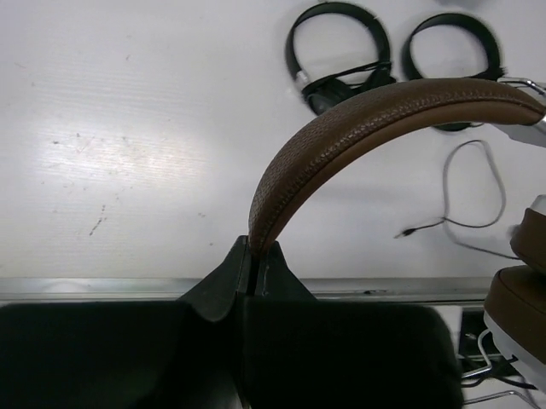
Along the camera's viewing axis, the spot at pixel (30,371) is 31 millimeters out.
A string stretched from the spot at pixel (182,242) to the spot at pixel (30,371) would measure 413 millimeters.
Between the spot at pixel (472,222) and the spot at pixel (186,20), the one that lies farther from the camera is the spot at pixel (472,222).
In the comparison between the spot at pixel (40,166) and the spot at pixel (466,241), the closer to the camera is the spot at pixel (40,166).
